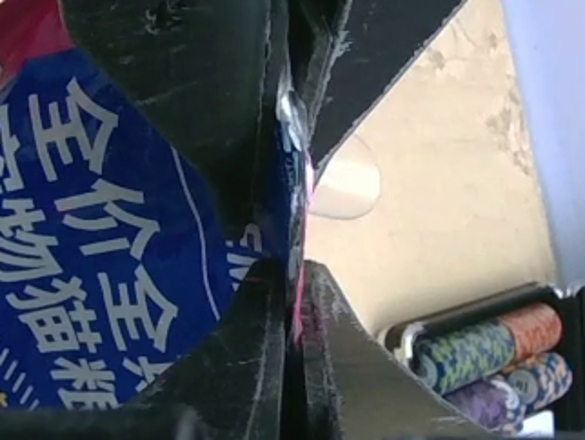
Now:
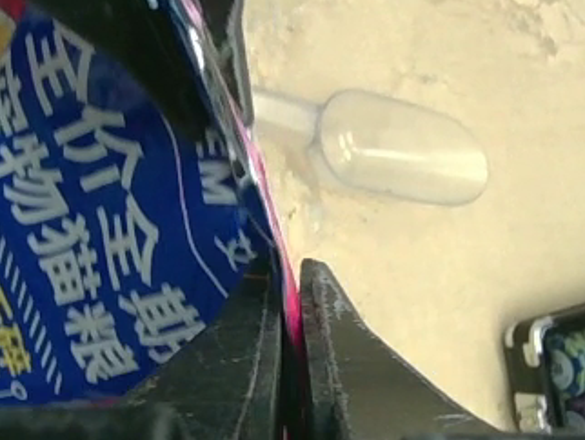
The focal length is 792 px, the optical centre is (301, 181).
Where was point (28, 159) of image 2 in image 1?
[18, 220]
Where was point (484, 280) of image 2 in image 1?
[361, 285]
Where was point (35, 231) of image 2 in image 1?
[16, 289]
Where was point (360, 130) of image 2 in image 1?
hidden
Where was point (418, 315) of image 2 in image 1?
hidden
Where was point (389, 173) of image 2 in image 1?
hidden
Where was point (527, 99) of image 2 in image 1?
[414, 110]
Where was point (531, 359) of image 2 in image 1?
[401, 363]
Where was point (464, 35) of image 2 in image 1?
hidden
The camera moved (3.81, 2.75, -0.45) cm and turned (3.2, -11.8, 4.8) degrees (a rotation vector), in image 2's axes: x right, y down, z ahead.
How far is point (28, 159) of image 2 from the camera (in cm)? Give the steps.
Match in image 1: (18, 220)
Lens distortion: small
Corrected for the turn = (18, 220) rotated by (-3.2, 11.8, -4.8) degrees = (196, 278)
Parallax in x = 196 - 28 = 168 px
Pixels from centre = 196 - 301 = -105 px
Depth = (focal length × move right - pixels from centre × move ahead) / parallax = (792 × 3.81 - (-105) × (-0.45)) / 168 = (3017.52 - 47.25) / 168 = 2970.27 / 168 = 17.7 cm
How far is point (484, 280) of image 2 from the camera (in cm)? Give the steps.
Match in image 1: (361, 285)
Lens distortion: small
Corrected for the turn = (361, 285) rotated by (-3.2, 11.8, -4.8) degrees = (542, 323)
Parallax in x = 542 - 484 = 58 px
Pixels from centre = 542 - 301 = 241 px
Depth = (focal length × move right - pixels from centre × move ahead) / parallax = (792 × 3.81 - 241 × (-0.45)) / 58 = (3017.52 - (-108.45)) / 58 = 3125.97 / 58 = 53.9 cm
